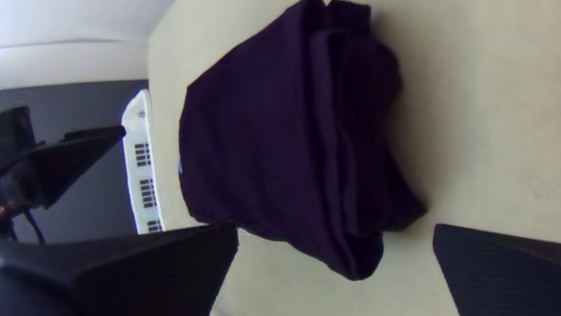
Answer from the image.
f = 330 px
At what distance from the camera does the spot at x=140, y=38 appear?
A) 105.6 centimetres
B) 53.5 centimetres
A) 105.6 centimetres
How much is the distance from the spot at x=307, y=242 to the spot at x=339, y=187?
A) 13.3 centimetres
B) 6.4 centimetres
B) 6.4 centimetres
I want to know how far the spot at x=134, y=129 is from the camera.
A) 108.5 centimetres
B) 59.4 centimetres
A) 108.5 centimetres
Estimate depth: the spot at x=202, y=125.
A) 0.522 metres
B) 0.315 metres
B) 0.315 metres
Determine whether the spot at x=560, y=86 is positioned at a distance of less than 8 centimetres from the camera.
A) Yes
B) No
B) No
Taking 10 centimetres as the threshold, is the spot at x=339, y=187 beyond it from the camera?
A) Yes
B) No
A) Yes
